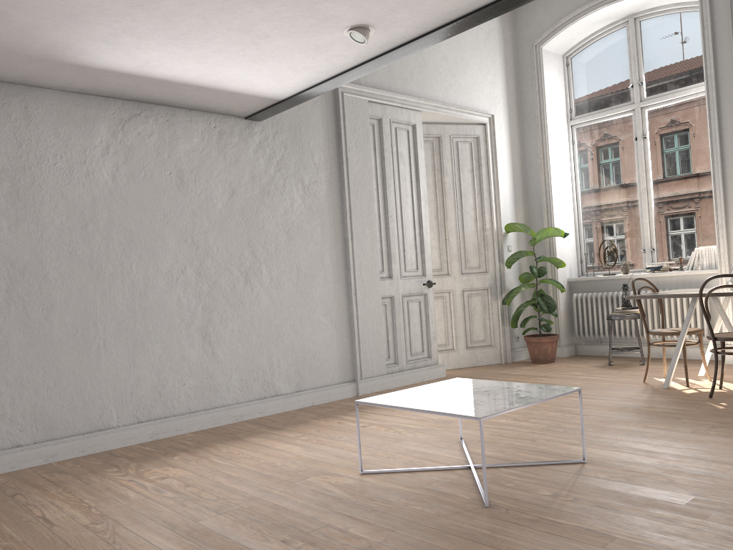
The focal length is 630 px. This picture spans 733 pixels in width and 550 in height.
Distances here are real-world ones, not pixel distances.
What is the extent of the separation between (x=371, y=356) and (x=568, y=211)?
11.2 ft

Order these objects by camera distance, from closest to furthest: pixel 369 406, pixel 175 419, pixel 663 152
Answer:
pixel 175 419, pixel 369 406, pixel 663 152

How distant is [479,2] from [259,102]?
81.4 inches

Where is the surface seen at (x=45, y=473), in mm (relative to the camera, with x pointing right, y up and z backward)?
(-1955, -1172, -3866)

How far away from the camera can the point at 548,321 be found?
292 inches

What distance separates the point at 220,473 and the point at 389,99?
4175 millimetres

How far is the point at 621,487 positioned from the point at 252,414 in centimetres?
304

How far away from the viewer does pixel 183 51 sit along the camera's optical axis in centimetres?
375

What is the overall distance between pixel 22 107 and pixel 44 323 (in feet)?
4.63

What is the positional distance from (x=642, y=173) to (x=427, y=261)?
110 inches

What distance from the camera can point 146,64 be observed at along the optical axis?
393 centimetres

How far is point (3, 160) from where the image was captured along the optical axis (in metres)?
4.05

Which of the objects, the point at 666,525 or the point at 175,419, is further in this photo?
the point at 175,419

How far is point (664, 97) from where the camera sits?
7.06 m

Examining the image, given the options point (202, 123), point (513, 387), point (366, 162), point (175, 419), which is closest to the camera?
point (513, 387)

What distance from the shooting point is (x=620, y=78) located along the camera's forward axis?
24.5 feet

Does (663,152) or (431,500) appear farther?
(663,152)

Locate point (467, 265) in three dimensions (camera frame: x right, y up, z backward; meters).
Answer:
(1.16, 0.17, -7.32)

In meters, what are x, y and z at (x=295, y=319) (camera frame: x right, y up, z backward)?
(-0.62, -0.33, -5.48)

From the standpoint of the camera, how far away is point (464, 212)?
735 cm

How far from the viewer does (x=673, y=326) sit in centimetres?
673

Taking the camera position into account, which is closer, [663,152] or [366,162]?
[366,162]

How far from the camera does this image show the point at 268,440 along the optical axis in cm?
434
